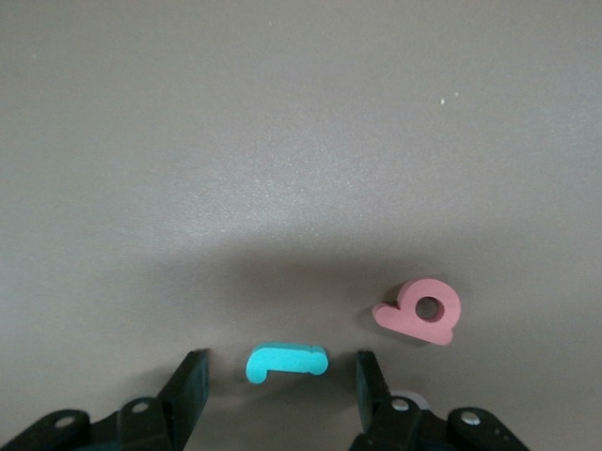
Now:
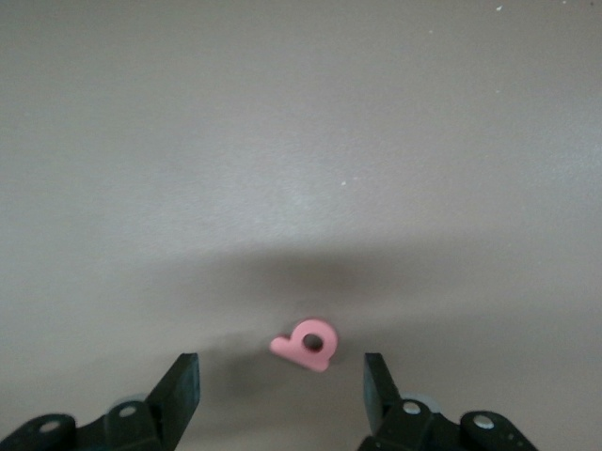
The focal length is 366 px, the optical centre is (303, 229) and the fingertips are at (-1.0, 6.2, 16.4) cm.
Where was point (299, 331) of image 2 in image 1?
[411, 295]
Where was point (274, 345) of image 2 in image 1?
[379, 315]
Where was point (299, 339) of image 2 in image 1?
[412, 305]
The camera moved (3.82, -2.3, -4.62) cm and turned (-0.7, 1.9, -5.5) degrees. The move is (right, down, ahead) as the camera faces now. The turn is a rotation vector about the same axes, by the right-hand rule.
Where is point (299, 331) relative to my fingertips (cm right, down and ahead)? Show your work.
In image 1: (411, 295)
Lens distortion: small
Corrected for the turn = (411, 295) rotated by (0.7, -1.9, 5.5) degrees = (391, 299)
Disparity in x = 391 - 299 = 92 px
Pixels from centre = 391 - 303 = 88 px
Depth = (focal length × move right - pixels from centre × move ahead) / disparity = (366 × 3.82 - 88 × (-4.62)) / 92 = (1398.12 - (-406.56)) / 92 = 1804.68 / 92 = 19.6 cm
Right of the camera = (x - centre x) × depth / focal length = (299 - 303) × 19.6 / 366 = -0.2 cm
Down from the camera = (y - centre y) × depth / focal length = (331 - 229) × 19.6 / 366 = 5.5 cm
From the fingertips = (right, down, depth) - fingertips = (-0.2, 5.5, 19.6) - (-1.0, 6.2, 16.4) = (0.8, -0.7, 3.2) cm
Is that point where the fingertips would close? no
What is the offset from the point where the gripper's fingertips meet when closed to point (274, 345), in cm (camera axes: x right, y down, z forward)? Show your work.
In image 1: (379, 315)
Lens distortion: small
Corrected for the turn = (379, 315) rotated by (0.7, -1.9, 5.5) degrees = (358, 316)
Disparity in x = 358 - 274 = 84 px
Pixels from centre = 358 - 303 = 55 px
Depth = (focal length × move right - pixels from centre × move ahead) / disparity = (366 × 3.82 - 55 × (-4.62)) / 84 = (1398.12 - (-254.1)) / 84 = 1652.22 / 84 = 19.7 cm
Right of the camera = (x - centre x) × depth / focal length = (274 - 303) × 19.7 / 366 = -1.6 cm
Down from the camera = (y - centre y) × depth / focal length = (345 - 229) × 19.7 / 366 = 6.2 cm
From the fingertips = (right, down, depth) - fingertips = (-1.6, 6.2, 19.7) - (-1.0, 6.2, 16.4) = (-0.6, 0.0, 3.3) cm
Is that point where the fingertips would close? no
